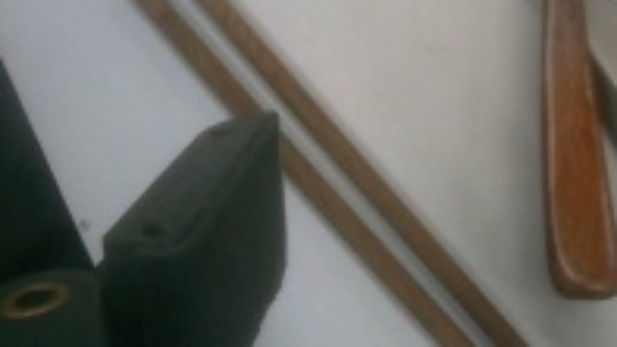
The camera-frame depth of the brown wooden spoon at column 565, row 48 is 16 centimeters.
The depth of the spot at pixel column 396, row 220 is 17 centimeters.
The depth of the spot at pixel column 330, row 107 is 19 centimeters.
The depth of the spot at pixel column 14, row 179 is 26 centimeters.
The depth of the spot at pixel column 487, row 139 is 17 centimeters.
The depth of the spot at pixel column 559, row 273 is 14 centimeters.
